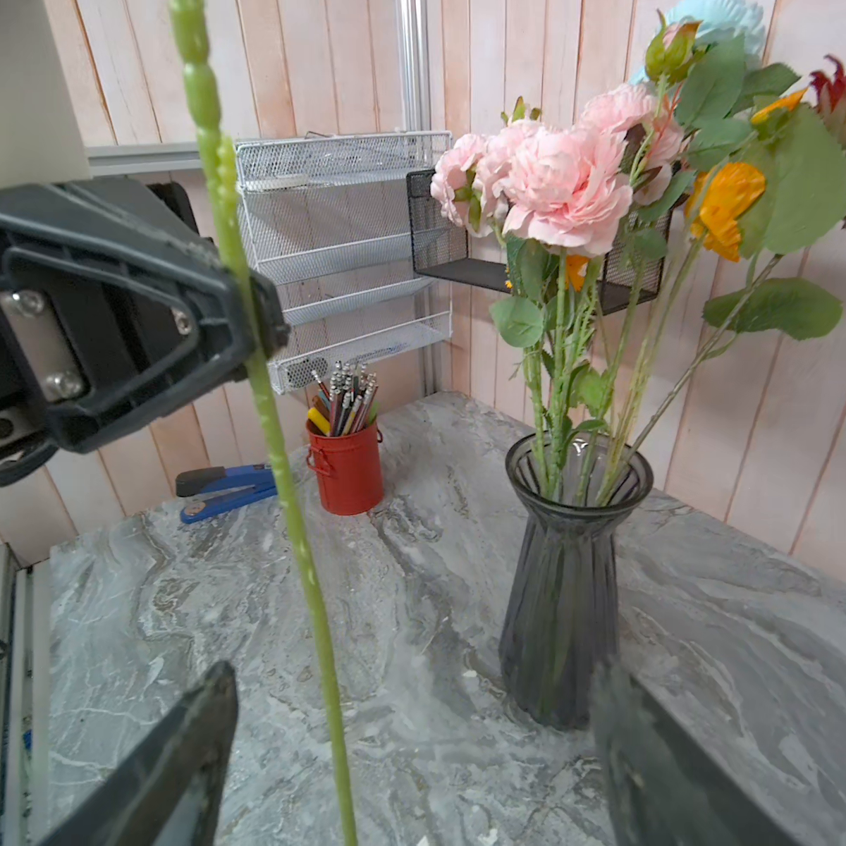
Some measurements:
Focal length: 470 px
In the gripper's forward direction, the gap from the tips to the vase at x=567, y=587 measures 19.4 centimetres.
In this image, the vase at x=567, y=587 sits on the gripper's right.
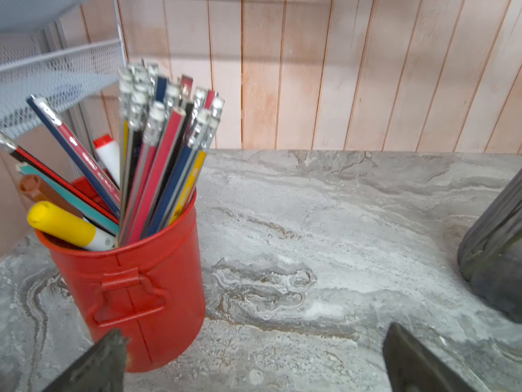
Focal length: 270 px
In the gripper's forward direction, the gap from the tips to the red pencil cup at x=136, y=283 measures 4.7 centimetres.
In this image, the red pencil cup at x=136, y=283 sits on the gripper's left.
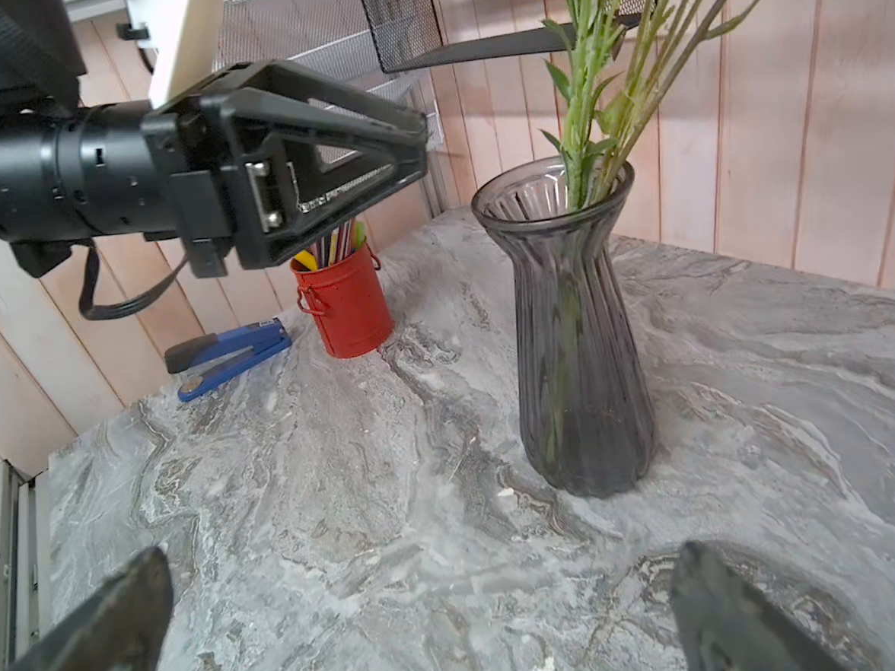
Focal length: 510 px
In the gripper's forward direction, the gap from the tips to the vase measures 20.2 centimetres.
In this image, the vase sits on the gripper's right.
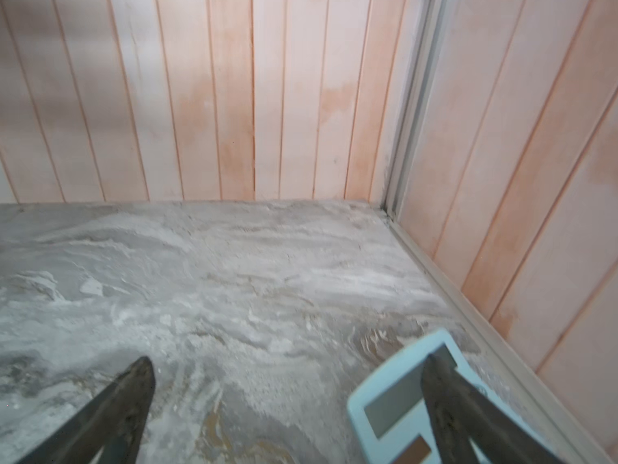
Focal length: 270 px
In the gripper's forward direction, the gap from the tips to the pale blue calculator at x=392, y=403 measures 5.8 centimetres.
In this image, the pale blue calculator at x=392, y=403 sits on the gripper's right.
